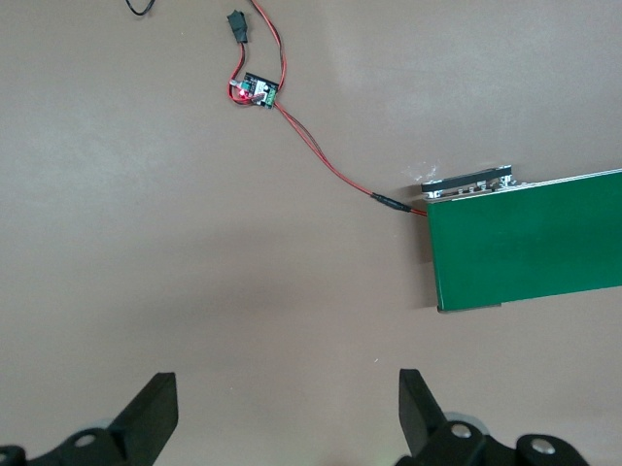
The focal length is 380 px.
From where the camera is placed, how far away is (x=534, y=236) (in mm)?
474

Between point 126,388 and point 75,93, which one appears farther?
point 126,388

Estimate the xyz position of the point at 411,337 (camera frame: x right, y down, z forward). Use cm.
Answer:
(15.4, 15.8, 59.2)

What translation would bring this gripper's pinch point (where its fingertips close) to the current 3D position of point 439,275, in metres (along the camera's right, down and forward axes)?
(0.177, -0.012, 0.334)

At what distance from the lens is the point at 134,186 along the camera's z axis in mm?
571

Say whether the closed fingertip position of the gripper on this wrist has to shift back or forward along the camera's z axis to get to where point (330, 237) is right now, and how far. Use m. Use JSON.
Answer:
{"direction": "forward", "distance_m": 0.402}

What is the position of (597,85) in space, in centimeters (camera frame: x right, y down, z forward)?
(37.5, -20.1, 49.4)

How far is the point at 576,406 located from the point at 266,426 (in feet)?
1.672

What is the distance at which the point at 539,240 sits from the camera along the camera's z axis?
47.4 cm

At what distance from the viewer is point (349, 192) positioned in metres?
0.549

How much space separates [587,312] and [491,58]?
399 mm

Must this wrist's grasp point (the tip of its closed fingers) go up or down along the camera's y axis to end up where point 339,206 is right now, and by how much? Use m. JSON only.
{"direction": "up", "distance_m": 0.108}

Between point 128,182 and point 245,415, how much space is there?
1.413 feet

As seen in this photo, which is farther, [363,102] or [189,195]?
[189,195]

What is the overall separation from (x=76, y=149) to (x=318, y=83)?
37.6 cm

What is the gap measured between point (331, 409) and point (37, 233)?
0.560 m

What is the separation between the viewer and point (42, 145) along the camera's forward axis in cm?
56.6

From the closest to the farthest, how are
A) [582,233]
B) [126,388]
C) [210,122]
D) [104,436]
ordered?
[104,436], [582,233], [210,122], [126,388]

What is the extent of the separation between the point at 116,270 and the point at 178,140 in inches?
9.28

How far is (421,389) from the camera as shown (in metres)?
0.131

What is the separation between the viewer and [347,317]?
593mm

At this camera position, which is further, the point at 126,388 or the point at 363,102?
the point at 126,388

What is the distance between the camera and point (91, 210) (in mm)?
584

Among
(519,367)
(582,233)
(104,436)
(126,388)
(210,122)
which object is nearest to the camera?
(104,436)

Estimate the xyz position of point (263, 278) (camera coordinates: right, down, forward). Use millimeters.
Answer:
(-78, 64, 588)

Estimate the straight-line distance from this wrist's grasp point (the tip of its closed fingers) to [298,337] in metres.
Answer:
0.453

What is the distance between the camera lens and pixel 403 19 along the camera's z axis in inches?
19.45
